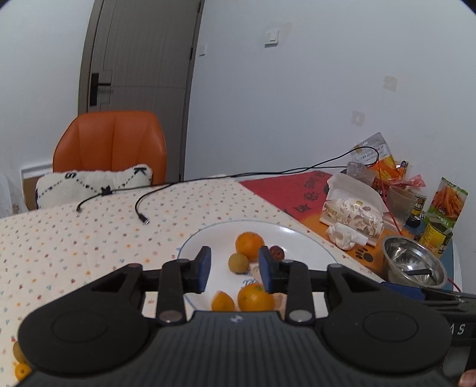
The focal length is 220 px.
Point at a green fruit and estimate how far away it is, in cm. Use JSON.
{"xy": [238, 263], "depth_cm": 27.3}
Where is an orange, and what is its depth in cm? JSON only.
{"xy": [249, 246], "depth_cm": 29.2}
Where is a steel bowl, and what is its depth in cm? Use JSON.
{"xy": [413, 263], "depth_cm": 30.3}
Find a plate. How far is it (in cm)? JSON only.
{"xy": [300, 238], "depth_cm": 32.4}
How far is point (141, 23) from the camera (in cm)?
111.5
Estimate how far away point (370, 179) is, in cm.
46.3
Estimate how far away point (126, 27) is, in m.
1.062
